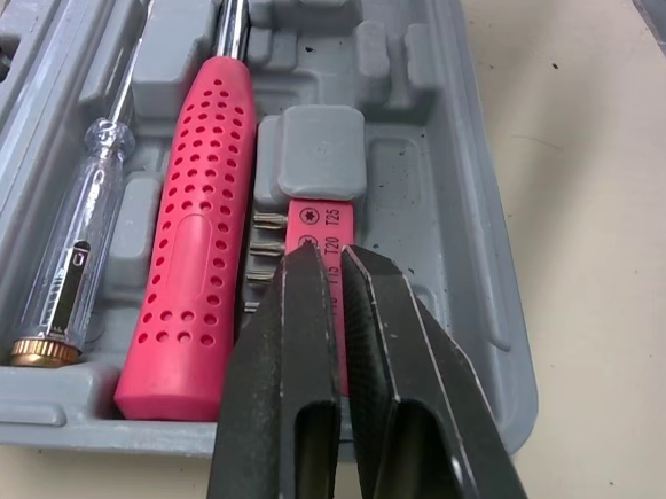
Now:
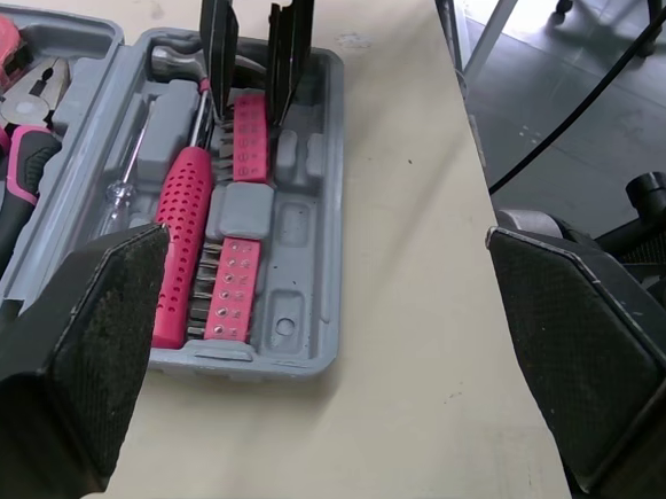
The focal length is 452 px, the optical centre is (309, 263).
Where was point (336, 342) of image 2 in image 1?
[532, 390]
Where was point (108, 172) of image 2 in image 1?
[85, 105]
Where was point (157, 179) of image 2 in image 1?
[167, 114]
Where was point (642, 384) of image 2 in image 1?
on the gripper
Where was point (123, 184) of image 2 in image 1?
[111, 124]
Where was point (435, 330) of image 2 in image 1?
out of view
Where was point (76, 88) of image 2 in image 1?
out of view
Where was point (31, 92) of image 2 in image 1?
out of view
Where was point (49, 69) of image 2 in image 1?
out of view
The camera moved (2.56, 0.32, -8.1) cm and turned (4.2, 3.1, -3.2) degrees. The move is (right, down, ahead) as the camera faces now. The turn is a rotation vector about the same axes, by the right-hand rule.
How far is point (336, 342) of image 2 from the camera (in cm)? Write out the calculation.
In image 1: (532, 390)
Lens distortion: small
With the camera's turn undone = (532, 390) rotated by (-4.2, -3.1, 3.2) degrees = (499, 435)
Parallax in x = 499 - 336 = 163 px
Pixels from centre = 499 - 309 = 190 px
Depth = (focal length * move right - pixels from centre * move ahead) / parallax = (452 * 2.56 - 190 * (-8.1)) / 163 = (1157.12 - (-1539)) / 163 = 2696.12 / 163 = 16.5 cm
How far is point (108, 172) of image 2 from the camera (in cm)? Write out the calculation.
In image 1: (85, 105)
Lens distortion: small
With the camera's turn undone = (85, 105) rotated by (-4.2, -3.1, 3.2) degrees = (68, 125)
Parallax in y = 125 - 172 = -47 px
Pixels from centre = 125 - 263 = -138 px
Depth = (focal length * move down - pixels from centre * move ahead) / parallax = (452 * 0.32 - (-138) * (-8.1)) / (-47) = (144.64 - 1117.8) / (-47) = -973.16 / (-47) = 20.7 cm
